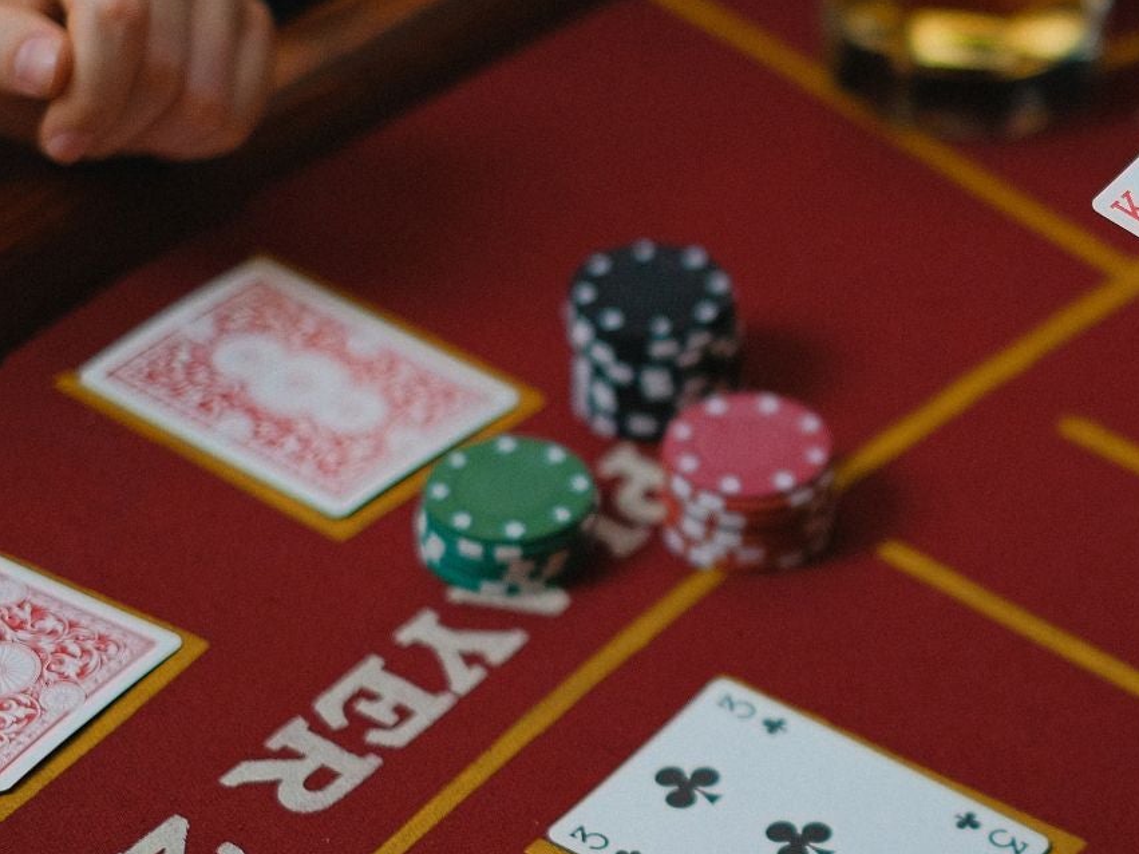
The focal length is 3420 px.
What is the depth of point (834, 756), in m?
0.726
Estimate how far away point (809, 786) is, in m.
0.719
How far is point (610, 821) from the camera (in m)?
0.707
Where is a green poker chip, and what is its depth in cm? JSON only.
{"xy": [507, 498], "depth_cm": 75.0}
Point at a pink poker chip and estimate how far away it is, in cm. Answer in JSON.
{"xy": [746, 445], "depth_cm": 76.9}
